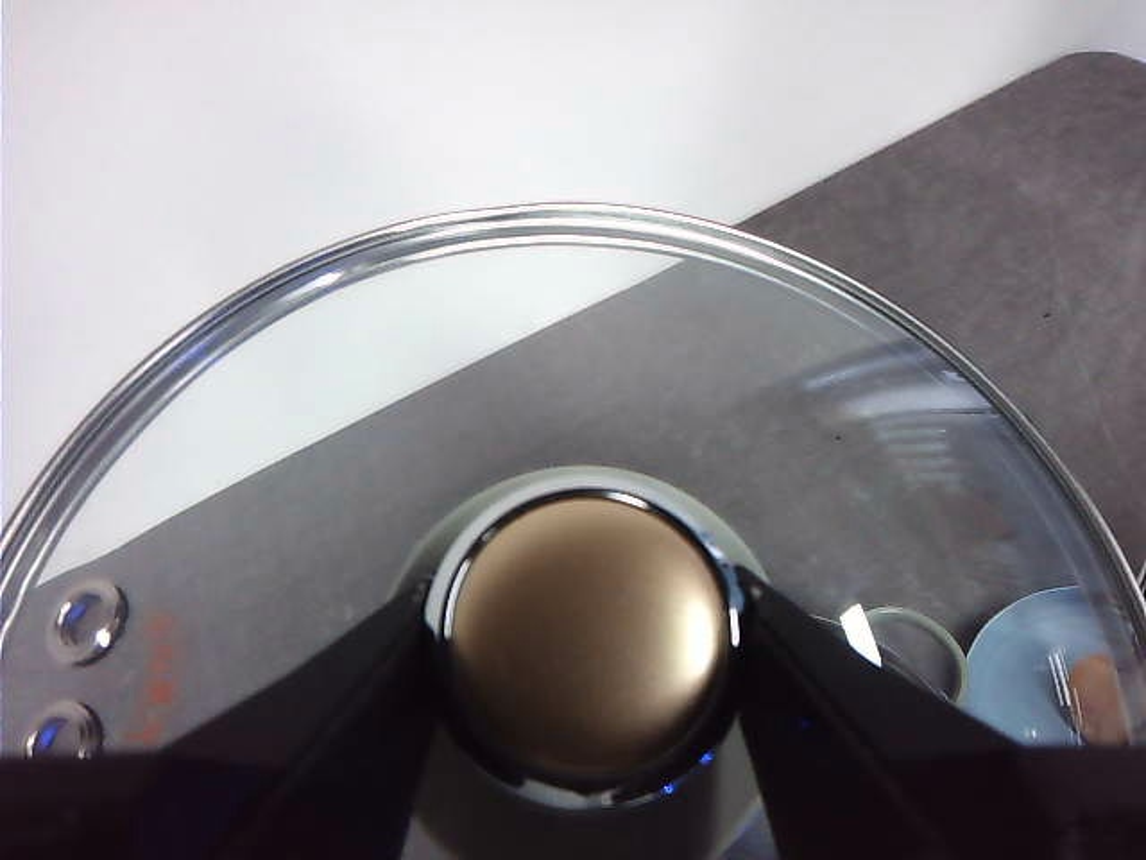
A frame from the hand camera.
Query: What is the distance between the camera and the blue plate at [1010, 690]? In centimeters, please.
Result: 51
